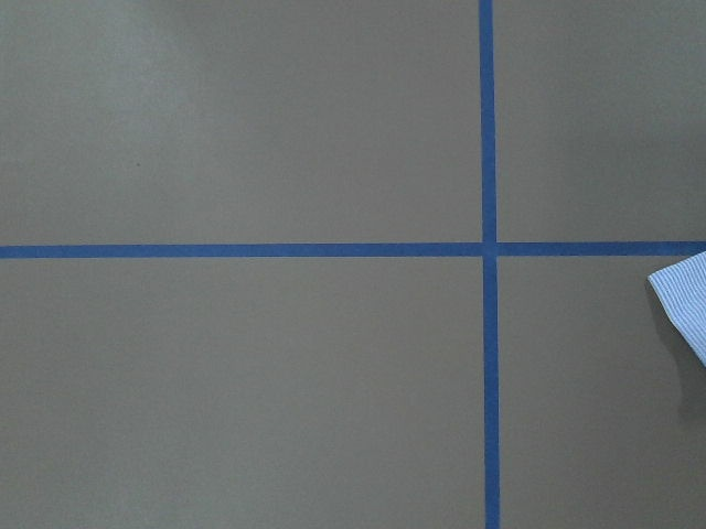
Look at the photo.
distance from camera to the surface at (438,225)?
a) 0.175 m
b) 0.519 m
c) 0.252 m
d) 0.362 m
d
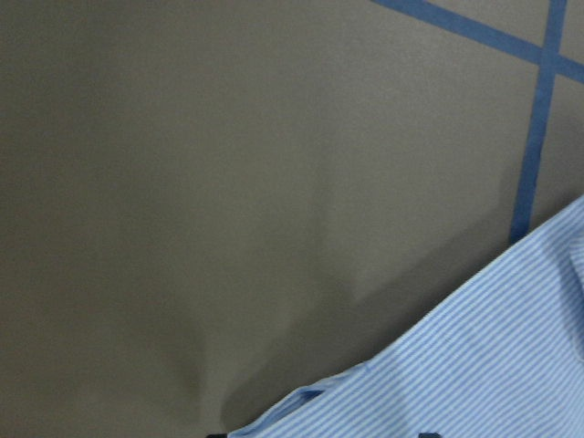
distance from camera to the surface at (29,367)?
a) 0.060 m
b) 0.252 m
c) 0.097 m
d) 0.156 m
d
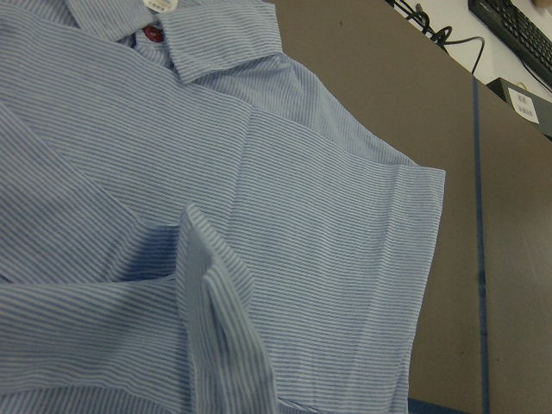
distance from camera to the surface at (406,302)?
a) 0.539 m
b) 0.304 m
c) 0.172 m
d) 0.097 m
b
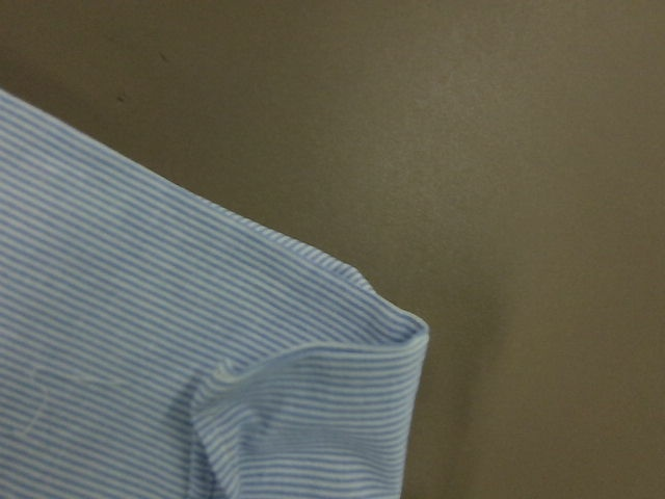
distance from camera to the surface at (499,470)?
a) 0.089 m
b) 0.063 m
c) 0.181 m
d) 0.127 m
c
